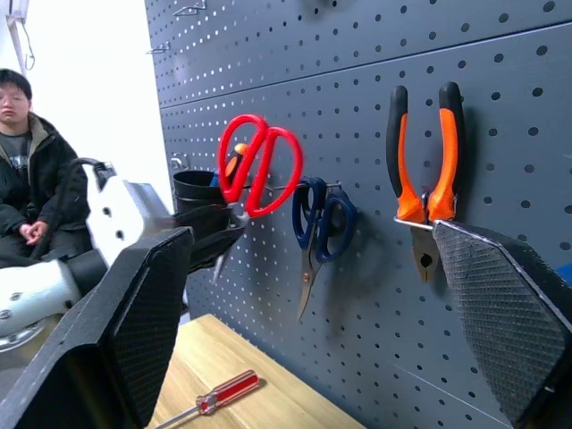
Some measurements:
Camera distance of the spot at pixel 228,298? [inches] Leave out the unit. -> 24.9
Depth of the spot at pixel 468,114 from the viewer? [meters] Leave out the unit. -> 0.252
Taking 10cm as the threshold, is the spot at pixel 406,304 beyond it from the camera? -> yes
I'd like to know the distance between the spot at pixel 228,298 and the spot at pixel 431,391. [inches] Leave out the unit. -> 15.1
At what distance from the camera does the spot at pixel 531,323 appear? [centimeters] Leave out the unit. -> 6.4
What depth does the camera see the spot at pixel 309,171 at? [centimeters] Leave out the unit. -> 39.4
